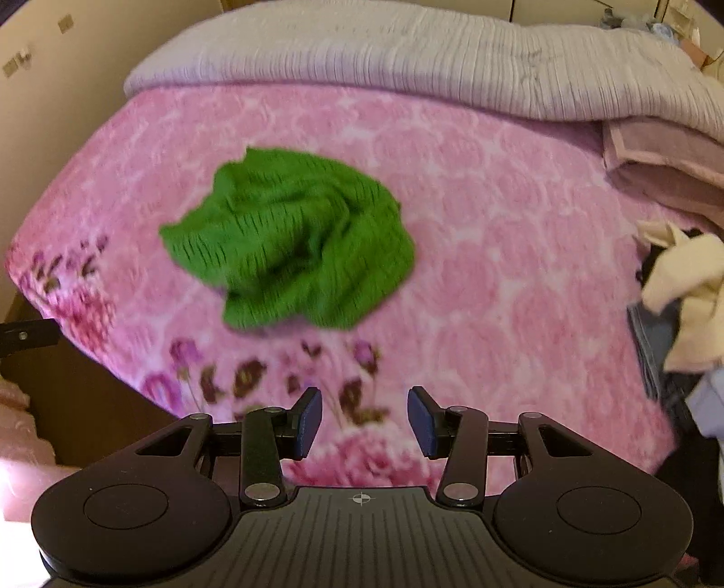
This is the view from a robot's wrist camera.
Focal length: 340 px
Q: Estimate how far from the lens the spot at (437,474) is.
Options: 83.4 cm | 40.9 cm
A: 40.9 cm
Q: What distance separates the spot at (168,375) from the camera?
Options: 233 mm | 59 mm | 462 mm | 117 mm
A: 462 mm
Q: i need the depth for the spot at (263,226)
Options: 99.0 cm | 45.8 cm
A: 45.8 cm
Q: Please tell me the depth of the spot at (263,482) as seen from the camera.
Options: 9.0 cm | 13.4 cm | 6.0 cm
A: 6.0 cm
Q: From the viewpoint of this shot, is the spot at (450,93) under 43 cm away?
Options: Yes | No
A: No
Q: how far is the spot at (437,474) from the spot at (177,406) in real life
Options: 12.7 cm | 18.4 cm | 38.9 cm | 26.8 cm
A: 38.9 cm
